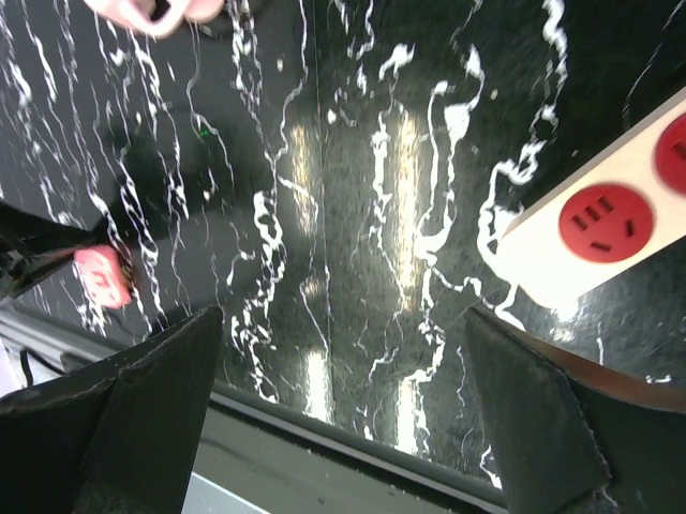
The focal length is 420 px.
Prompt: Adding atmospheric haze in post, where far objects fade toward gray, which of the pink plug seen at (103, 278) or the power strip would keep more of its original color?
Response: the power strip

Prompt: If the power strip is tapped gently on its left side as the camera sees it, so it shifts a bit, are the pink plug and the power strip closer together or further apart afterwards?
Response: further apart

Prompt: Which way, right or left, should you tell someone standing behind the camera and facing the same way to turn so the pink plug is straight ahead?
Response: left

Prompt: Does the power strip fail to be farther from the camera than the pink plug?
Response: yes

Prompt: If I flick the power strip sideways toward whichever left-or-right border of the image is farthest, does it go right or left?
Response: left

